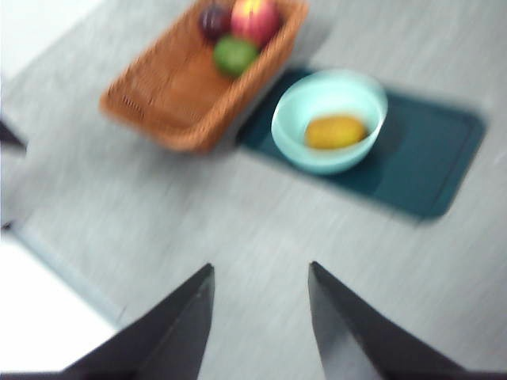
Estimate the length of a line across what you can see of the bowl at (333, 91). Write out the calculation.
Actual span ≈ 12.2 cm
Opposite edges: (279, 100), (376, 139)
Span in the image = √((376 − 279)² + (139 − 100)²) = 105 px
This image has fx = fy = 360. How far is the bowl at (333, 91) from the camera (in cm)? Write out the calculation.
Depth = focal length × actual span ÷ span in the image = 360 × 12.2 ÷ 105 = 41.8 cm
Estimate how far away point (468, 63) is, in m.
0.450
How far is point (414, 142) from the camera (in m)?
0.410
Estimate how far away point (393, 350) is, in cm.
7.1
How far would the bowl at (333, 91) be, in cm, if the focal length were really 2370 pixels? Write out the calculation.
Depth = focal length × actual span ÷ span in the image = 2370 × 12.2 ÷ 105 = 275.4 cm
